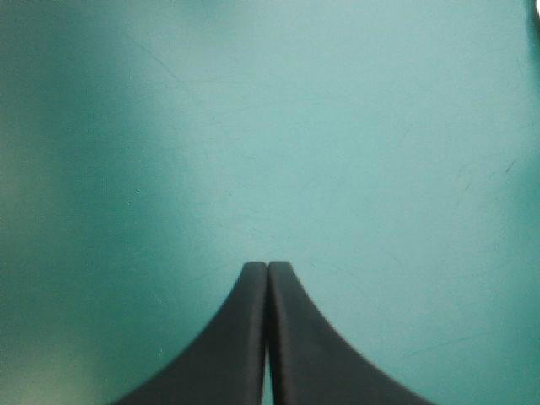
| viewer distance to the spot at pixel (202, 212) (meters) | 0.397 |
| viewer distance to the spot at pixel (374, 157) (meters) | 0.429 |
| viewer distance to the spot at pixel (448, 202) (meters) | 0.416 |
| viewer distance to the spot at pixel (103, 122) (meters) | 0.423 |
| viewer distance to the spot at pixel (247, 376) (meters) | 0.065 |
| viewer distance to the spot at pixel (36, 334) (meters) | 0.350 |
